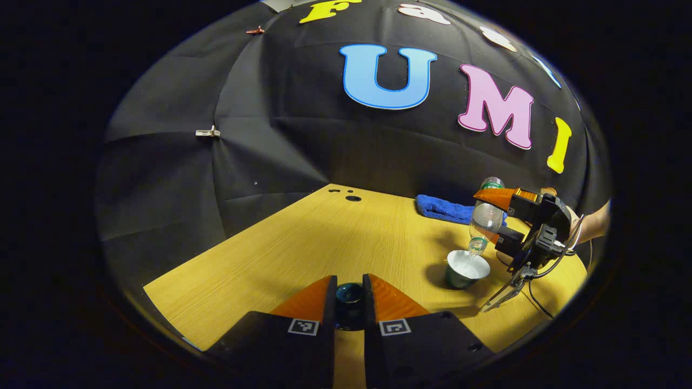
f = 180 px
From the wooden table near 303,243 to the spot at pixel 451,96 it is 65 cm.
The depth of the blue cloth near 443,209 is 52 cm.
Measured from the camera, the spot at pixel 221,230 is 57 cm away.
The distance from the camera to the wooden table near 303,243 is 32 cm.
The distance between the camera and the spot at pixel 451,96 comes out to 40 cm.
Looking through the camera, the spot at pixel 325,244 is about 32 cm away.
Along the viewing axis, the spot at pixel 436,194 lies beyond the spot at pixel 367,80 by 16 cm.
